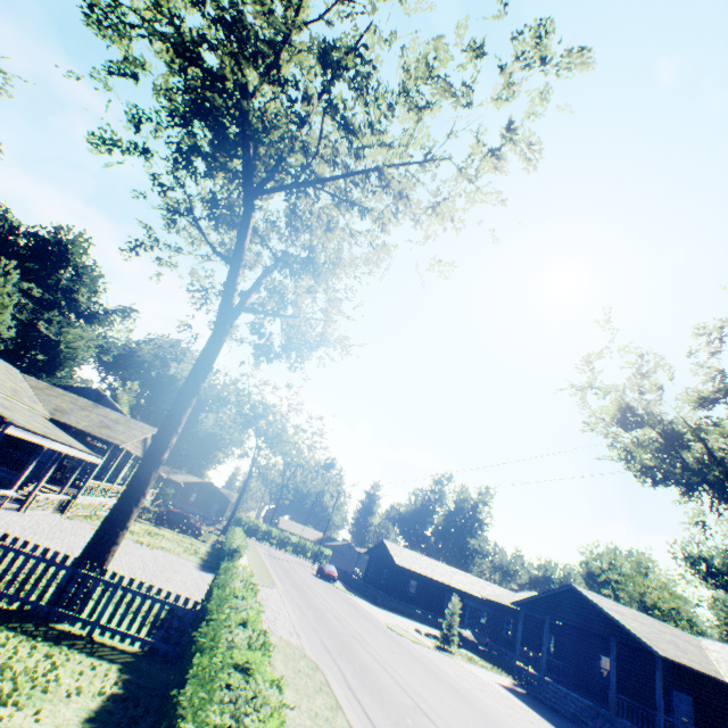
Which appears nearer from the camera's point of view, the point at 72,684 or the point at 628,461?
the point at 72,684

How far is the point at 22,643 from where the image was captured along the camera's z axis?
7051 mm

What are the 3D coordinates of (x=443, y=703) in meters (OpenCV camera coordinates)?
(2.98, 12.78, 13.70)

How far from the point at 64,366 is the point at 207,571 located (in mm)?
44832

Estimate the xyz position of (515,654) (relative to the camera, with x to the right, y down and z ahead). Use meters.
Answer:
(10.83, 20.72, 25.95)

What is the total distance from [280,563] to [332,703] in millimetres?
36518

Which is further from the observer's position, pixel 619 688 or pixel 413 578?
pixel 413 578

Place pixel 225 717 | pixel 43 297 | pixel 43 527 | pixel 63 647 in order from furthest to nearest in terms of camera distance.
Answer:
1. pixel 43 297
2. pixel 43 527
3. pixel 63 647
4. pixel 225 717

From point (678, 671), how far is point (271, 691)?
96.6ft

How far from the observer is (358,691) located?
1163cm

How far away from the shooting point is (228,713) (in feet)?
13.0

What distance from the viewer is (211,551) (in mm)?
29875

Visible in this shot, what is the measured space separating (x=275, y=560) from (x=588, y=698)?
32.9m

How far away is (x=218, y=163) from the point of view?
12.8 meters

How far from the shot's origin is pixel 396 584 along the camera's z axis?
140ft

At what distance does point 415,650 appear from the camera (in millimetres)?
22047

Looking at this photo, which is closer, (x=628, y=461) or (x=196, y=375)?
(x=196, y=375)

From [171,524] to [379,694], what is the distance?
89.3ft

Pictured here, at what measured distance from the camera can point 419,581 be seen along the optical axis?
1711 inches

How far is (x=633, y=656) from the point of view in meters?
23.8

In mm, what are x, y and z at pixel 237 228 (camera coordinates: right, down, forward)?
(-6424, -6885, 18438)

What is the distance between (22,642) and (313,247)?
15000 mm

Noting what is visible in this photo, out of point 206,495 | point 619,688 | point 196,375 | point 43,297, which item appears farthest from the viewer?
point 206,495
